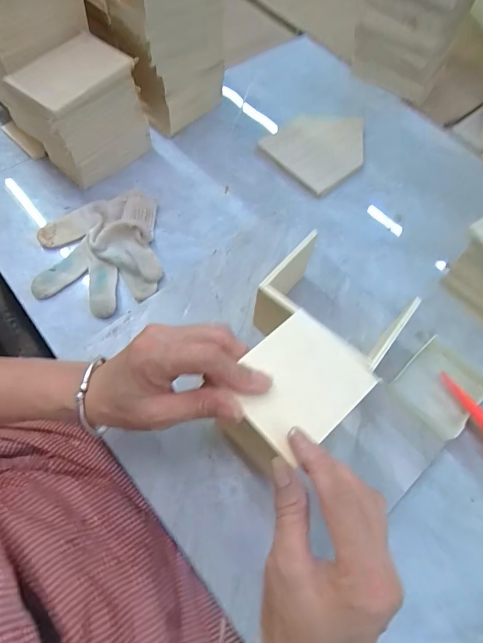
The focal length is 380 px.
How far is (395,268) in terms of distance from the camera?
17.38 inches

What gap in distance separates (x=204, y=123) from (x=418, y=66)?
31.0 cm

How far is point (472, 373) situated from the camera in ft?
1.237

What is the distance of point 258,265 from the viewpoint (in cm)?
42.6

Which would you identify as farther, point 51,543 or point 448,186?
point 448,186

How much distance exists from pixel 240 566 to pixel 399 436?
0.585 feet

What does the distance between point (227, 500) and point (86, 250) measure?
1.003 feet

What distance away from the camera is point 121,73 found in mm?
413

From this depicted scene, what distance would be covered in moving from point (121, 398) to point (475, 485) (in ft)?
1.039

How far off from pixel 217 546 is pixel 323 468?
0.502ft

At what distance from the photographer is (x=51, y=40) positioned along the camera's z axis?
39.8 cm

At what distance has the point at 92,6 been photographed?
1.399 ft

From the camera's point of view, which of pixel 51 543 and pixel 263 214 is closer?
pixel 51 543

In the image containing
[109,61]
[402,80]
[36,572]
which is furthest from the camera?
[402,80]

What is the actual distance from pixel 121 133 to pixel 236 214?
0.559 ft

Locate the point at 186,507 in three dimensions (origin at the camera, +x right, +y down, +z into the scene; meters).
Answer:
(-0.045, 0.155, 0.316)

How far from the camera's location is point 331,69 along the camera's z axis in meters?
0.594

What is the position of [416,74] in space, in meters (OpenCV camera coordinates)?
(0.249, -0.352, 0.539)

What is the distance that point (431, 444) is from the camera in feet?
1.134

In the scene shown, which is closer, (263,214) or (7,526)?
(7,526)

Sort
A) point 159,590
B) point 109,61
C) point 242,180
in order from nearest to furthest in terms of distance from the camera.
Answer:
point 159,590
point 109,61
point 242,180

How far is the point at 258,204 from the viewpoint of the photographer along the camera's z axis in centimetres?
47.2

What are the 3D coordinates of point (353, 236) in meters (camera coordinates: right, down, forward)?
(0.137, -0.105, 0.465)
